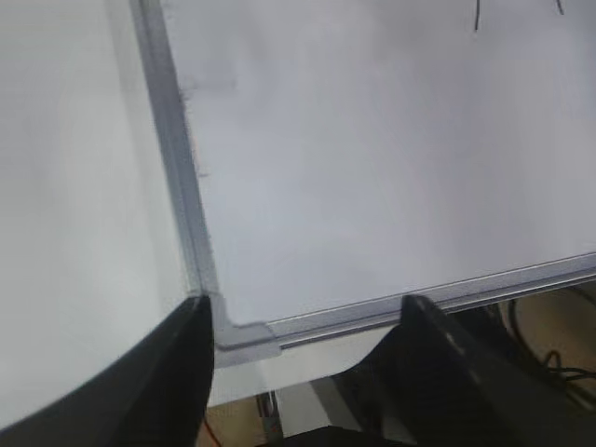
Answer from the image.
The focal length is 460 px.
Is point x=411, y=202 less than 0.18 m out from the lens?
no
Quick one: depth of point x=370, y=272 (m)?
about 0.285 m
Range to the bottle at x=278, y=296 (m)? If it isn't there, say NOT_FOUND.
NOT_FOUND
